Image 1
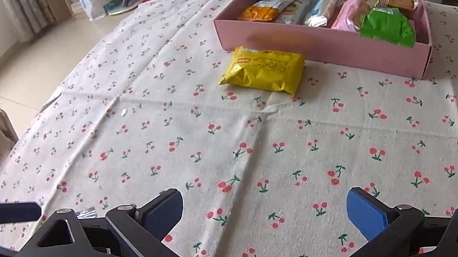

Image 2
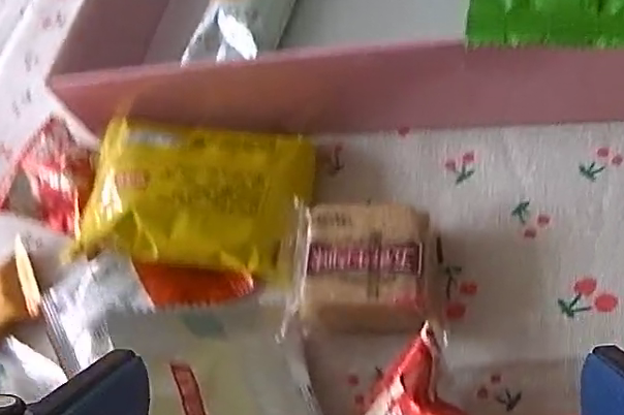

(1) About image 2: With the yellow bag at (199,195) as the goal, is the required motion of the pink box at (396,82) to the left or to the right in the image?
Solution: Left
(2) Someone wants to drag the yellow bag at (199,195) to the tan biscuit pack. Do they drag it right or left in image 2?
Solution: Right
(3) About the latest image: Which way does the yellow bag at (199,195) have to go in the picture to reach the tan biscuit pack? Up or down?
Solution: Down
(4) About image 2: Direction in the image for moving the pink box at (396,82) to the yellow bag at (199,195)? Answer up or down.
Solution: Down
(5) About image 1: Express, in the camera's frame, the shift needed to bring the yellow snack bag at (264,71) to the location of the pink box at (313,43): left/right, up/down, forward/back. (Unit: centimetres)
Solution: Right by 5.4 cm / up by 3.5 cm / forward by 1.5 cm
